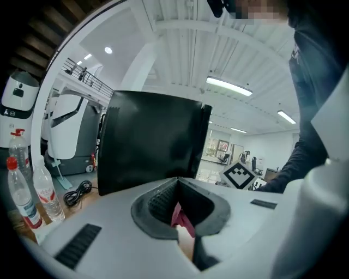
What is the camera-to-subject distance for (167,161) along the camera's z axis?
10.01 inches

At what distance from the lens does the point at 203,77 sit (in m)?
1.941

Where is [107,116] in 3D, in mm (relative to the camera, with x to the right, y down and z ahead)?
(-274, -80, 266)

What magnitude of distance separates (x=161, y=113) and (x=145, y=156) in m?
0.149

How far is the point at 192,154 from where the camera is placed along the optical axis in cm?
25.3

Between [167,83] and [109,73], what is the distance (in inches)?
211.53

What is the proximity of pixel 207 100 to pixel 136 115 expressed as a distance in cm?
346.9

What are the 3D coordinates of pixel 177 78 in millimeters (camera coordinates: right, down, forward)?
(53, -1836, 2254)

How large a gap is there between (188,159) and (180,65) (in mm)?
2418

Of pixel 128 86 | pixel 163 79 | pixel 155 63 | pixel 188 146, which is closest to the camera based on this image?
pixel 188 146

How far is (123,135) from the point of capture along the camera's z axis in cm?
26.1

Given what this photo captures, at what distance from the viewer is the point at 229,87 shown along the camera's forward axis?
1.613m

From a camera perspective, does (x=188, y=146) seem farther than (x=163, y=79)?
No

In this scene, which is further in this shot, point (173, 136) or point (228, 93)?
point (228, 93)

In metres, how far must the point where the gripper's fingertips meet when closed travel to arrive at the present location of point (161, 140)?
0.161

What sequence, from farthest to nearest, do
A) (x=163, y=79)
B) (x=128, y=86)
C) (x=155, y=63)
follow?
(x=163, y=79)
(x=155, y=63)
(x=128, y=86)

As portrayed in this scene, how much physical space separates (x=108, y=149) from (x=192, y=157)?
1.030 ft

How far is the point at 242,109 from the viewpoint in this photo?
108.25 inches

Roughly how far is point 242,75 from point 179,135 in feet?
8.021

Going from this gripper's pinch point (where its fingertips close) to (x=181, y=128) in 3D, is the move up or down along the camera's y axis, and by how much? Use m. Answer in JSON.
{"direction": "up", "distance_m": 0.080}

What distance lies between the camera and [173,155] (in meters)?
0.254

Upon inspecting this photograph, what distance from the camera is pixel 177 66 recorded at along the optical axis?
5.868 ft

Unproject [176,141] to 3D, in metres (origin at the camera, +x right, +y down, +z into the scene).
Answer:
(0.002, 0.015, 0.254)

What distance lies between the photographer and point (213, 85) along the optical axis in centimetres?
216.3

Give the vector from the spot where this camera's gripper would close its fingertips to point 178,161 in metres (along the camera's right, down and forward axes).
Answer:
(-0.001, 0.023, 0.144)

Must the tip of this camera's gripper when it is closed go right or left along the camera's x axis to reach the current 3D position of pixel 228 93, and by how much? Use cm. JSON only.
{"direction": "right", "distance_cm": 167.3}

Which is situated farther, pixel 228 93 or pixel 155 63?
pixel 228 93
